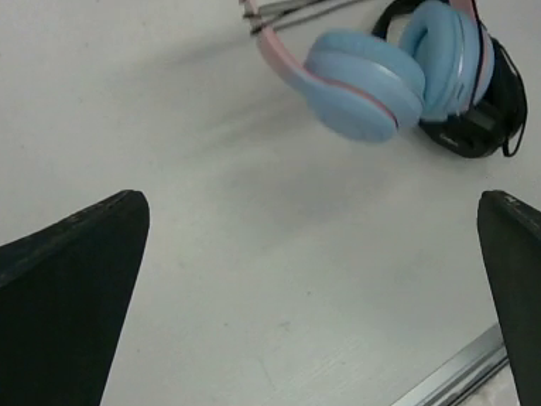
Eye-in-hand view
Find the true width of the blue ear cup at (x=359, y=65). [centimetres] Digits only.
8.3
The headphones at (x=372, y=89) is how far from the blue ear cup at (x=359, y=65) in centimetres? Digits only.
1.8
